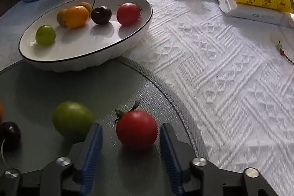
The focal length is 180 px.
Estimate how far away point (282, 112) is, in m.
0.12
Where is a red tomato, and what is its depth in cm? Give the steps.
Location: (136, 128)
Endpoints: (128, 110), (145, 149)
Size in the image = √((145 − 128)² + (149 − 110)²) = 43 px
Actual size ≈ 2.8 cm
Distance = focal length × actual size ÷ size in the image = 180 × 2.8 ÷ 43 = 11.7 cm
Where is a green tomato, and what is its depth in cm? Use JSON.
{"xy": [73, 121], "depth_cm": 11.6}
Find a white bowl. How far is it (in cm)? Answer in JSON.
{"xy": [94, 41], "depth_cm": 21.4}
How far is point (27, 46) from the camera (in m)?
0.20
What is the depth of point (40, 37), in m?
0.21
